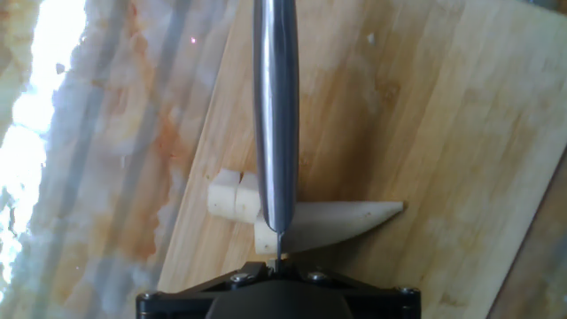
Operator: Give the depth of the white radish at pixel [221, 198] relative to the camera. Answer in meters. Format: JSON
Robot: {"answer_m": 0.260}
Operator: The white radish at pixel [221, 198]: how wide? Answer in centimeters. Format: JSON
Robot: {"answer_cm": 1.8}
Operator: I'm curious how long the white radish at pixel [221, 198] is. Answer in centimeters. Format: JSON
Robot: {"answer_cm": 3.2}
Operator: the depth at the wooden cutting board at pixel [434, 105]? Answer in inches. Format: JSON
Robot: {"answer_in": 10.5}
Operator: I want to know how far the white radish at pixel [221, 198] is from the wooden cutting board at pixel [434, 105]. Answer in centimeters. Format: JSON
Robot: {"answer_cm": 15.4}
